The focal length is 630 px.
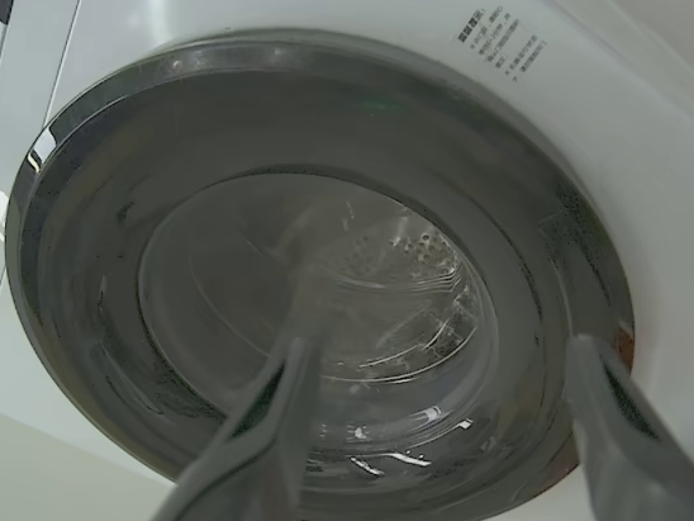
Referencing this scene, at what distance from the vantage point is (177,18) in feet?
1.348

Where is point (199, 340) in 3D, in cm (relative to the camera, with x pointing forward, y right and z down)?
(59.8, -13.5, 7.5)

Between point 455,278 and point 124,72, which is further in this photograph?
point 455,278

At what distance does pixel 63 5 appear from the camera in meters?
0.422

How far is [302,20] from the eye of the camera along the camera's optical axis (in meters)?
0.396

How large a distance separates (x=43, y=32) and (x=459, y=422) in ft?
1.412

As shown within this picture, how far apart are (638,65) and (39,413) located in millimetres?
622

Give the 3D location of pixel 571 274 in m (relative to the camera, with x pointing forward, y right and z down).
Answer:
(0.413, 0.151, 0.009)

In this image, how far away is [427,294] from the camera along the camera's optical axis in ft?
1.785

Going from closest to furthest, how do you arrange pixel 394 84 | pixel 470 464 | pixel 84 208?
pixel 394 84 → pixel 84 208 → pixel 470 464

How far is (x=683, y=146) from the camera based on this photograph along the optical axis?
1.278 feet

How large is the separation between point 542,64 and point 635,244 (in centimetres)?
14.7

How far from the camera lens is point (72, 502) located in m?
1.347

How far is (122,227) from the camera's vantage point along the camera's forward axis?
487mm

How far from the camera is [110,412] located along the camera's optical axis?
0.592 meters

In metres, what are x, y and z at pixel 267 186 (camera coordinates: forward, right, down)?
(0.469, -0.056, -0.051)

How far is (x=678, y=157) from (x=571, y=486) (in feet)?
1.140

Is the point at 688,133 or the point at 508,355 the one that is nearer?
the point at 688,133

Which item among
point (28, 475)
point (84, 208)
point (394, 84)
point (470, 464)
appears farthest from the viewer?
point (28, 475)

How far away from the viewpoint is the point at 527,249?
16.38 inches

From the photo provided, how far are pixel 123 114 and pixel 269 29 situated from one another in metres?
0.101

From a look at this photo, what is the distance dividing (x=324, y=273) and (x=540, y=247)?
198 millimetres

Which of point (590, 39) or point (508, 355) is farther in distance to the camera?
point (508, 355)
